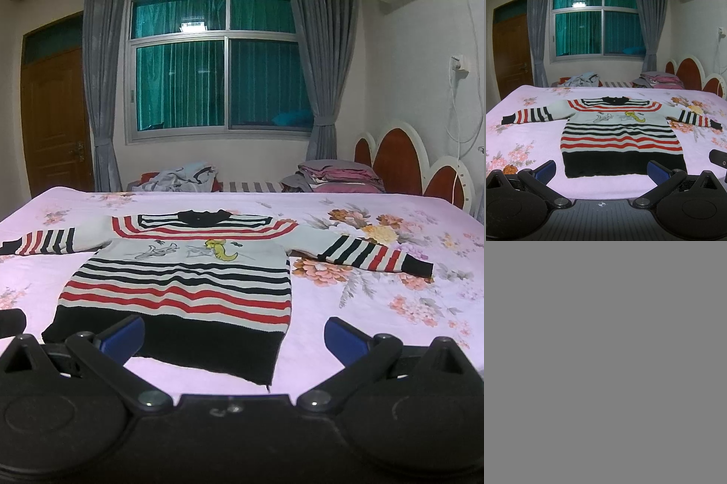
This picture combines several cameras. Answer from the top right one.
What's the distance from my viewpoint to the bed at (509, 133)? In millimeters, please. Close to 468 mm.
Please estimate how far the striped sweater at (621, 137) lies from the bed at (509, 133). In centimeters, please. Around 44.8 cm.
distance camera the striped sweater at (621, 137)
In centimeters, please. Somewhere near 48.5 cm.
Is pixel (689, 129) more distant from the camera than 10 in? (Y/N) Y
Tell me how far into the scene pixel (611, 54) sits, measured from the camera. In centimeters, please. Around 220.5 cm.
